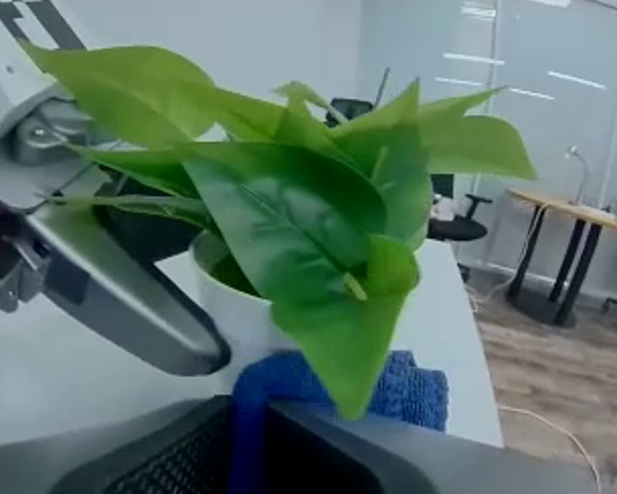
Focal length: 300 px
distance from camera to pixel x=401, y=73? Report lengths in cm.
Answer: approximately 224.9 cm
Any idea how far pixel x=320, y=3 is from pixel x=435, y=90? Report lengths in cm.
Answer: approximately 110.6 cm
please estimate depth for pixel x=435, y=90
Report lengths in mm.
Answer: approximately 2215 mm
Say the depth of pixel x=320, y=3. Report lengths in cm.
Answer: approximately 200.0 cm
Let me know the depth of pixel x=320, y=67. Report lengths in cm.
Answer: approximately 222.2 cm
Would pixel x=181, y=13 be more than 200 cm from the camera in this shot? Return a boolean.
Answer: false
